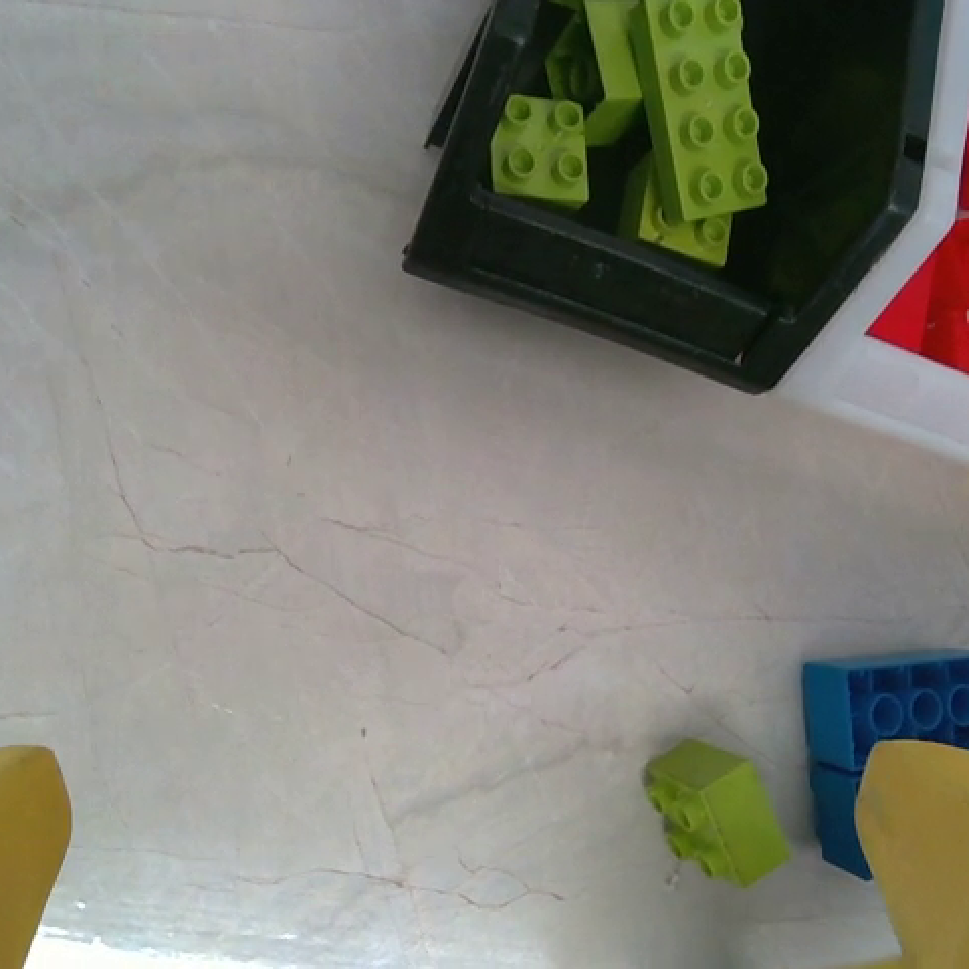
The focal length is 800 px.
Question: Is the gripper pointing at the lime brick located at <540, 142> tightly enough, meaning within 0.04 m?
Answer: No

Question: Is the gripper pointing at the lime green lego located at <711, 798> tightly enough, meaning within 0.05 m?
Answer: No

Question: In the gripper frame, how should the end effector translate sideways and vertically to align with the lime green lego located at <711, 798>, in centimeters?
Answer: Right 7.2 cm / down 10.5 cm

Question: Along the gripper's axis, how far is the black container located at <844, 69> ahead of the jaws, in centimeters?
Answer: 19.8 cm

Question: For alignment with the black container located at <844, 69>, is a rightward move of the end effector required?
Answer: Yes

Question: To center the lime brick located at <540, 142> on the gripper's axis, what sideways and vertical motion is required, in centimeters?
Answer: Right 2.5 cm / up 6.1 cm

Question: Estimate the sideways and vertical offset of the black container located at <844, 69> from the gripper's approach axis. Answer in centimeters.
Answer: Right 11.7 cm / up 8.2 cm

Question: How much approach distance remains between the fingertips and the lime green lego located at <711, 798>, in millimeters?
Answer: 94 mm

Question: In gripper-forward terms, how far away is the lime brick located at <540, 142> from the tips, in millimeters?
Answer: 192 mm

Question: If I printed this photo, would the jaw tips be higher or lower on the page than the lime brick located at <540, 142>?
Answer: Lower

